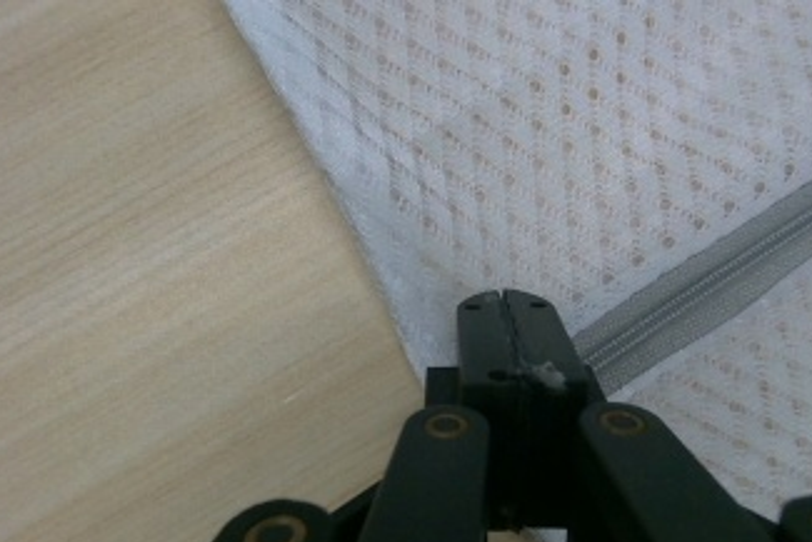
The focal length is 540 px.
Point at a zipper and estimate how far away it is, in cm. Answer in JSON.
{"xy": [778, 226], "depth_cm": 12.6}
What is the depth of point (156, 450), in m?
0.11
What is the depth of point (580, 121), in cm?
12.2
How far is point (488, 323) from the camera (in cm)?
9.0
